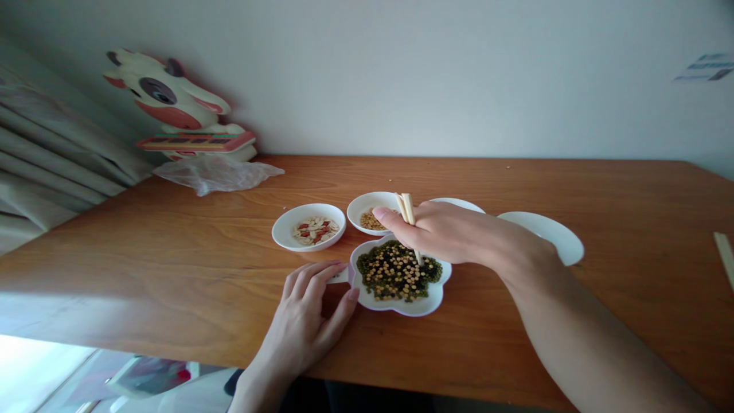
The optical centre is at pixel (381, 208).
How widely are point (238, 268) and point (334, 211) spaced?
0.204 meters

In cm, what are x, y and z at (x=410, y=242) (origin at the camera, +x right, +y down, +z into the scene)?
(2.6, 4.1, 16.0)

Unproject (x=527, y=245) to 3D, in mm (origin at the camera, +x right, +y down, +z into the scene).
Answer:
(107, 37, 130)

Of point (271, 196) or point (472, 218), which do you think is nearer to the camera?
point (472, 218)

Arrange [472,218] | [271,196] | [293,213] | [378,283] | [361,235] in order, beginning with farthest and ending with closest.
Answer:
[271,196] > [361,235] > [293,213] > [378,283] > [472,218]

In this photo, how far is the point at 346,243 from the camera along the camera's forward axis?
332mm

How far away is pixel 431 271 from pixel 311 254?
205 mm

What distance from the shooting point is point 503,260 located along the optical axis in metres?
0.132

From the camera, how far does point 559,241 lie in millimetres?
254

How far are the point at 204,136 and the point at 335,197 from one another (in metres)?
0.438

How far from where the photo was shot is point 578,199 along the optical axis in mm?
378

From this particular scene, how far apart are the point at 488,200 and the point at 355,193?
1.004ft

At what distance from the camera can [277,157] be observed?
57.6cm

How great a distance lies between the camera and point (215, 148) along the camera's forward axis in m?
0.450

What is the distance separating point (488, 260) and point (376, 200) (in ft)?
0.738

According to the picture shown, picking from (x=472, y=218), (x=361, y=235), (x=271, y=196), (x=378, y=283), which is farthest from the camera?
(x=271, y=196)

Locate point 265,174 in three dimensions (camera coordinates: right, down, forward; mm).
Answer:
(-305, -116, 470)

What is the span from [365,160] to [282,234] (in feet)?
1.224

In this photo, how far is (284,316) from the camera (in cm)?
19.9

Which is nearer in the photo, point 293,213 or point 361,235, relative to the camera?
point 293,213

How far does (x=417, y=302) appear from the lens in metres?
0.244

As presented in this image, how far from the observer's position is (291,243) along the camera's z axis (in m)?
0.305
